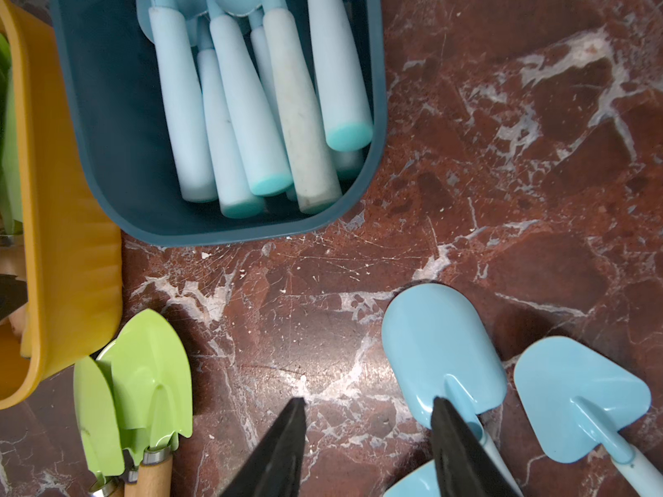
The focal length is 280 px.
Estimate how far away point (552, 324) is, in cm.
18.9
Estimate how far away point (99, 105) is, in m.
0.16
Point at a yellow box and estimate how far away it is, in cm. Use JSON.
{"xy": [72, 258], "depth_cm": 19.0}
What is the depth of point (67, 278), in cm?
18.8
